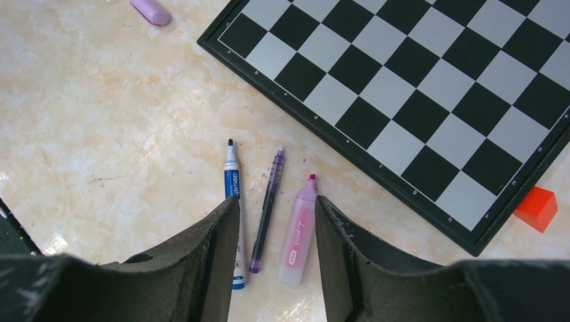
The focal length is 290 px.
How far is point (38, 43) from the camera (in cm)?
33.0
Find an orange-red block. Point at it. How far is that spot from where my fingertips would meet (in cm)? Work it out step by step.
Where the fingertips would meet: pixel (277, 203), depth ≈ 14.9 cm
Orange-red block: pixel (538, 207), depth ≈ 23.2 cm
Ahead = object depth − fingertip depth = 23.2 − 14.9 = 8.3 cm
Right of the fingertips ≈ 20.9 cm
Down from the fingertips ≈ 1.6 cm
Total distance = √(ahead² + right² + down²) = √(8.3² + 20.9² + 1.6²) = 22.5 cm
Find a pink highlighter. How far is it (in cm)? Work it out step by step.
Position in the image: (300, 231)
Edges: (287, 285), (313, 173)
Span in pixels = √((313 − 287)² + (285 − 173)²) = 115 px
True span ≈ 10.2 cm
Distance = focal length × true span ÷ span in pixels = 290 × 10.2 ÷ 115 = 25.7 cm
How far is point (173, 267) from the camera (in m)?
0.06
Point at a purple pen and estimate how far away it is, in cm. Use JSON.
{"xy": [269, 201], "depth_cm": 27.2}
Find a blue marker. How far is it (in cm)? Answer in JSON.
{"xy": [232, 184], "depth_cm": 27.1}
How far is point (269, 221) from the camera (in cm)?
27.6
